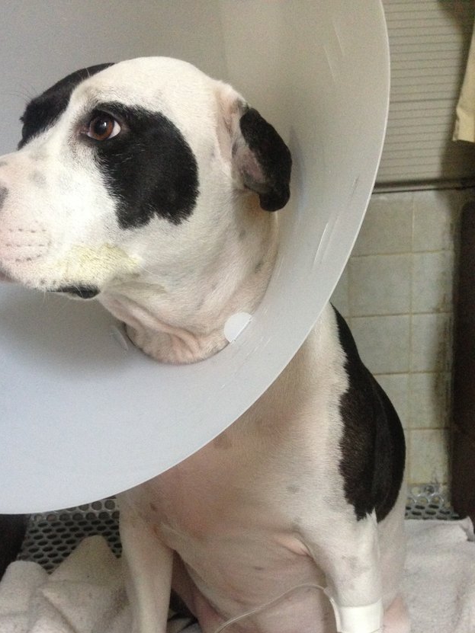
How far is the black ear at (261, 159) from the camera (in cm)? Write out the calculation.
Edges: (263, 117), (263, 210)
Physical span: about 7.2 cm
Apparent span = 210 - 117 = 93 px
Focal length: about 740 px
Depth = focal length * physical span / apparent span = 740 * 7.2 / 93 = 57.3 cm
